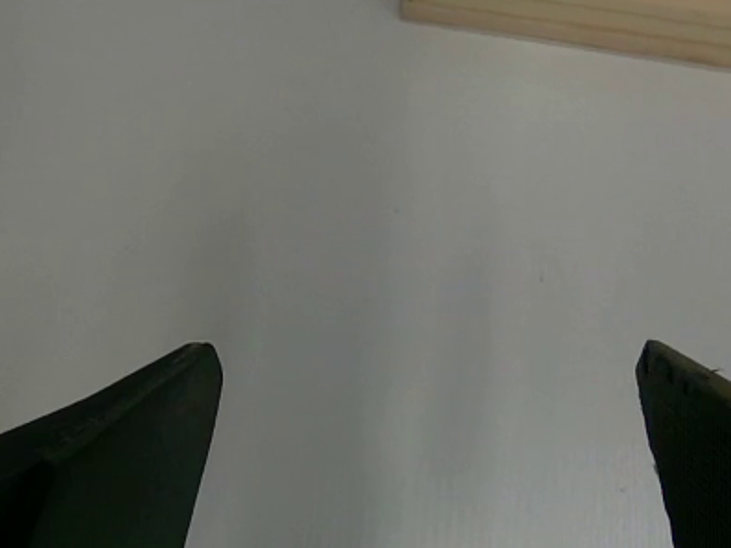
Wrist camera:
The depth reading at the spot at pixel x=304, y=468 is 35.7 cm.
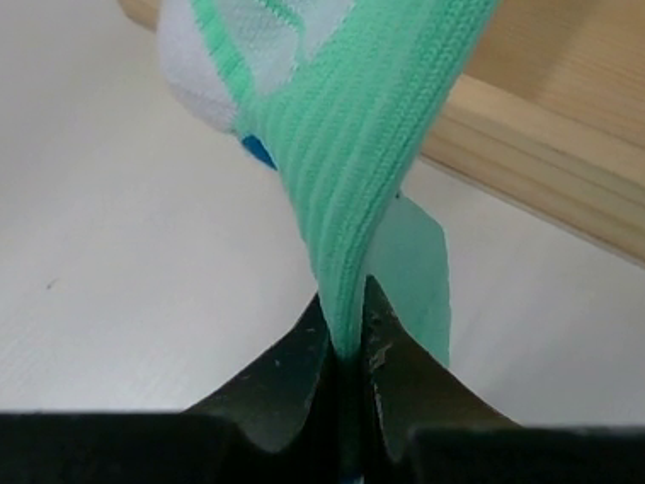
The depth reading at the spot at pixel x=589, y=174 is 24.3 cm.
